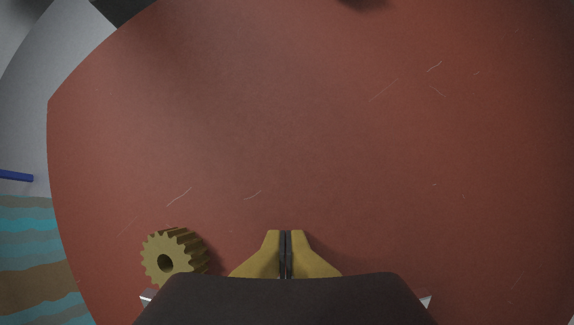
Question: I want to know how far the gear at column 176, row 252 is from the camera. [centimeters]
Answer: 9.7 centimeters.

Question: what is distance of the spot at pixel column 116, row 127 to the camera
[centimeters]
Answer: 13.4 centimeters.

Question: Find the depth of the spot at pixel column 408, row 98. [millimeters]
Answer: 124 millimeters.

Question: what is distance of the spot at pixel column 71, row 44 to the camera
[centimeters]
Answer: 108.5 centimeters.

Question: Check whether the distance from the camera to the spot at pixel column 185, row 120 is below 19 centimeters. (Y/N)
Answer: Y.

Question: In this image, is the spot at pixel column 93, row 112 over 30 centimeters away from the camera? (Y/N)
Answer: N.

